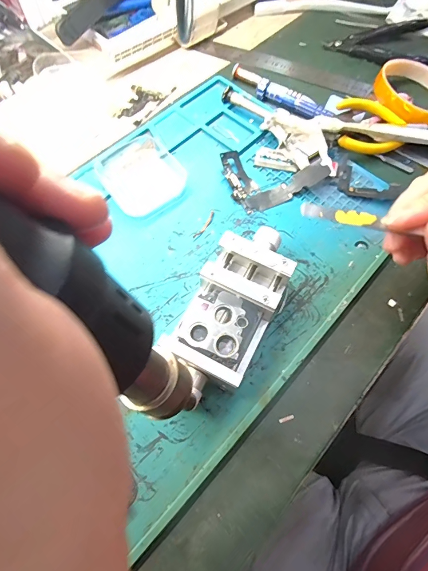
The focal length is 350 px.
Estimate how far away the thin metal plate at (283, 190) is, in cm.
30.3
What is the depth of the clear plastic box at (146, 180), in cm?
30.4
